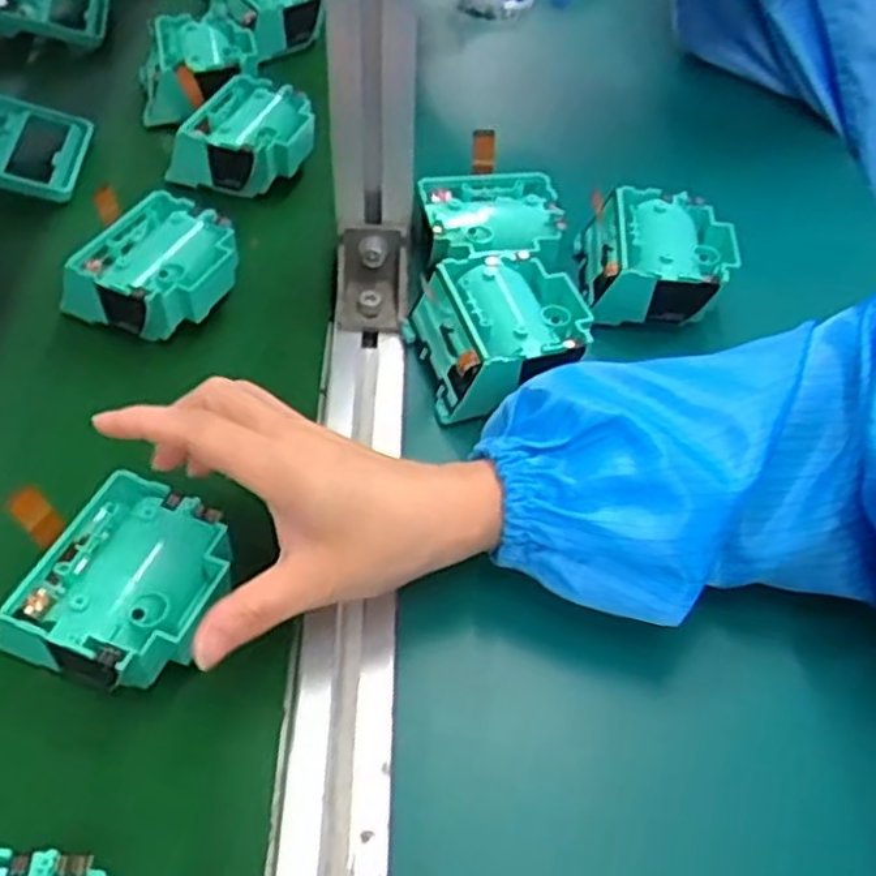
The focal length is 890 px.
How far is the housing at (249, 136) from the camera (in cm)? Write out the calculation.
Endpoints: (173, 138), (315, 138)
True size ≈ 8.8 cm
Size in the image = 315 - 173 = 142 px
Depth = focal length × true size / size in the image = 890 × 8.8 / 142 = 55.2 cm
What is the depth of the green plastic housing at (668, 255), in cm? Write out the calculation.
Endpoints: (576, 255), (741, 256)
True size ≈ 8.9 cm
Size in the image = √((741 - 576)² + (256 - 255)²) = 165 px
Depth = focal length × true size / size in the image = 890 × 8.9 / 165 = 48.0 cm
